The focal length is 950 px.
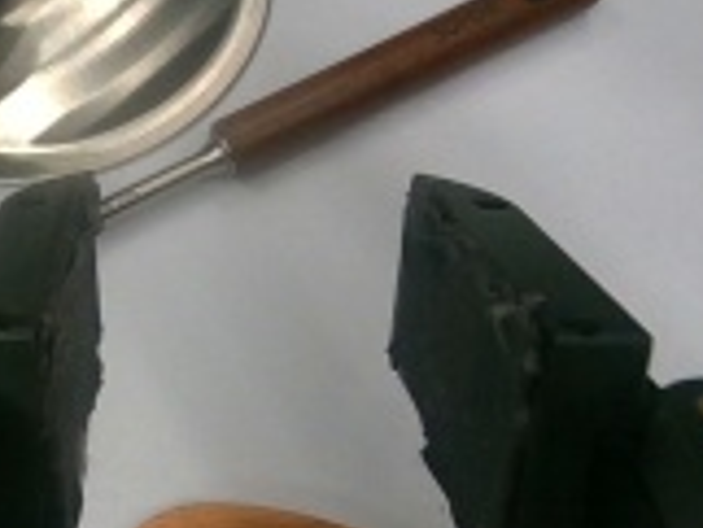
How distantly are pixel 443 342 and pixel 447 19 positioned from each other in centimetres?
20.0

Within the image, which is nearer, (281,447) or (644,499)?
(644,499)

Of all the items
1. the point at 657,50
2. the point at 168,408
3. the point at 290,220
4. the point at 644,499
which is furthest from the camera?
the point at 657,50

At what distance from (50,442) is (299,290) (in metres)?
0.179

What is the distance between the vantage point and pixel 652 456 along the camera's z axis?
0.249 feet

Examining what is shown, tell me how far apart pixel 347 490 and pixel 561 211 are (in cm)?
9.8

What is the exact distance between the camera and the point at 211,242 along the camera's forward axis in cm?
25.6

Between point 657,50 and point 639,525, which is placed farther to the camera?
point 657,50

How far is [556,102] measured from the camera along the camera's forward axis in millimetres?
290

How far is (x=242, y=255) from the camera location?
0.256 m

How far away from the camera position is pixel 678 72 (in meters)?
0.300

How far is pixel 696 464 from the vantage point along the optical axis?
0.231ft

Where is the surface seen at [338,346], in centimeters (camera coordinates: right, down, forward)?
(-0.5, 2.1, 25.0)

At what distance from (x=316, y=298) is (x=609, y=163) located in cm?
9.3

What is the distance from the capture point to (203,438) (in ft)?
0.770

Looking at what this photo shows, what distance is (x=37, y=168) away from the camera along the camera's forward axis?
0.254 m

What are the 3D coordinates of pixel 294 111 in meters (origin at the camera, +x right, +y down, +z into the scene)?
(-0.016, -0.041, 0.255)

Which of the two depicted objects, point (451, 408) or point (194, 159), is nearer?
point (451, 408)

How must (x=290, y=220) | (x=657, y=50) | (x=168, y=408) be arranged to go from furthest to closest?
(x=657, y=50) > (x=290, y=220) > (x=168, y=408)

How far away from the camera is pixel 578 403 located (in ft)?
0.260

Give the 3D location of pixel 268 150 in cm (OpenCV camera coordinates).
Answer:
(-2.3, -3.1, 25.7)

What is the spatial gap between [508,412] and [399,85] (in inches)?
7.83
